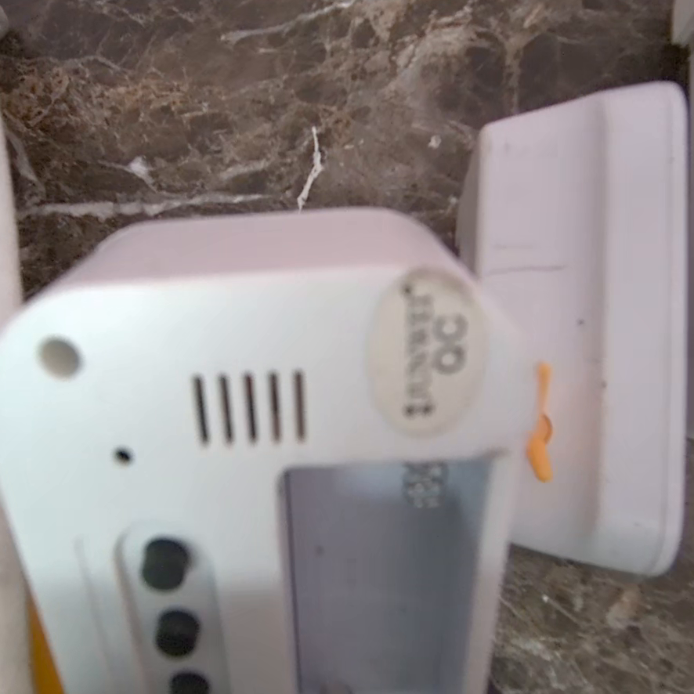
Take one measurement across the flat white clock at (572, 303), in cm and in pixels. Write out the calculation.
Real size ≈ 9.4 cm
Edges: (572, 101), (572, 558)
Apparent size = 558 − 101 = 457 px
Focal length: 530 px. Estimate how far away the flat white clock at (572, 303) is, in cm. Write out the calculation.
Distance = focal length × real size / apparent size = 530 × 9.4 / 457 = 10.9 cm
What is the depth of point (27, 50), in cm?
20.5
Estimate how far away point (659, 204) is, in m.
0.105
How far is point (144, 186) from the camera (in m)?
0.193
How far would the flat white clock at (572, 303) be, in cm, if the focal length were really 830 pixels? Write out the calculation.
Distance = focal length × real size / apparent size = 830 × 9.4 / 457 = 17.1 cm
